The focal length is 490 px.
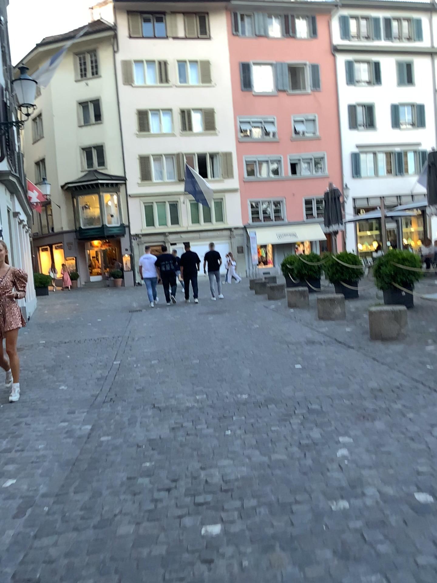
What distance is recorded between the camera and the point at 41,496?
111 inches

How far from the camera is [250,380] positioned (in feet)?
15.7

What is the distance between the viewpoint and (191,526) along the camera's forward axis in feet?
7.64

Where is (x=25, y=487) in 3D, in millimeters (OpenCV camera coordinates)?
(-1167, 1226, 2943)

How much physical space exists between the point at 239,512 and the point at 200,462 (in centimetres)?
66

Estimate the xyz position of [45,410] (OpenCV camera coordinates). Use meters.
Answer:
(-1.59, 1.15, 4.47)

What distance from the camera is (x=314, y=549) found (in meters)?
2.06

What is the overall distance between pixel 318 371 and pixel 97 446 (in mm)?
2416

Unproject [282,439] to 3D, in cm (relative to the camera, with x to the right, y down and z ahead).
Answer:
(44, 104, 326)

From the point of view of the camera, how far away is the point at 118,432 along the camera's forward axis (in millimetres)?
3717

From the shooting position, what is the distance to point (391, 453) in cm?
293

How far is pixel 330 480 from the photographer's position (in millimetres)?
2641

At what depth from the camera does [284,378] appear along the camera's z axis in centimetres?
479

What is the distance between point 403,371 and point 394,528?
109 inches

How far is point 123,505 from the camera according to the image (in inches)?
102
